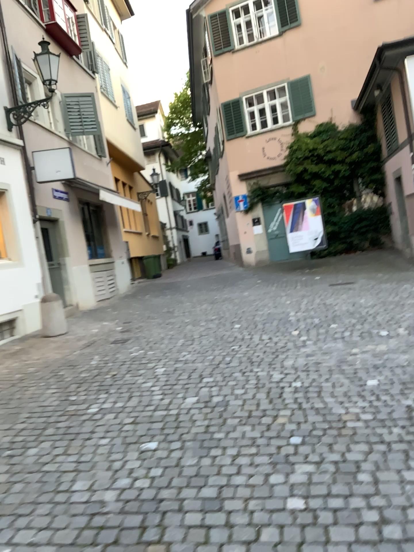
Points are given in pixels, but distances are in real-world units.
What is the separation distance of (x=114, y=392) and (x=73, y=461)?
1.19 metres

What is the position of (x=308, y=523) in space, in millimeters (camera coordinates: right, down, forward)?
(458, 1138, 2061)

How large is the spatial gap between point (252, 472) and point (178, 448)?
1.84 feet

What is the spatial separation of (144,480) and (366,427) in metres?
1.42

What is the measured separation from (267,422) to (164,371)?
1.62 m

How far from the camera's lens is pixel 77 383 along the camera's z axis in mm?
4371

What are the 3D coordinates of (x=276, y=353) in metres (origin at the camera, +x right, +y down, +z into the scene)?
(0.72, 0.86, 4.71)

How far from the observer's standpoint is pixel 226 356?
15.7 feet

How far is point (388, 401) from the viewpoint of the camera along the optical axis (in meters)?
3.31

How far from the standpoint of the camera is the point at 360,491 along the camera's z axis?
7.39 ft

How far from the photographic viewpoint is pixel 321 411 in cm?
322

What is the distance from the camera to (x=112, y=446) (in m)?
3.02

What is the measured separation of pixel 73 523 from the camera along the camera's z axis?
2.25 meters

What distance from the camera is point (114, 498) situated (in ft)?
7.95

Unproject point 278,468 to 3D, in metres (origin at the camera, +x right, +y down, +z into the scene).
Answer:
(0.40, 1.09, 2.54)

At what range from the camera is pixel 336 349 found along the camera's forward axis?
4.70m
